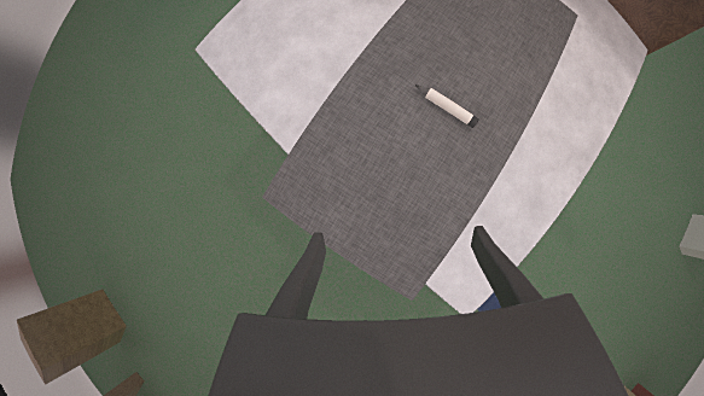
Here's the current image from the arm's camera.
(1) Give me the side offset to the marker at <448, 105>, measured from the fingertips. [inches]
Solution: right by 3.8
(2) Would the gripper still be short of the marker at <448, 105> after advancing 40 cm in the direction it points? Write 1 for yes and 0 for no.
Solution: 0
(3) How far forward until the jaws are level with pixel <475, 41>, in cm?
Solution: 35.5
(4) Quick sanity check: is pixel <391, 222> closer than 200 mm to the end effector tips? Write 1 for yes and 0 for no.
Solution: 0
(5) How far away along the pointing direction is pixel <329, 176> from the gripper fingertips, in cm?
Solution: 25.6
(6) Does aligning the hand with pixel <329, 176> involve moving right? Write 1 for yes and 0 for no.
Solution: 0
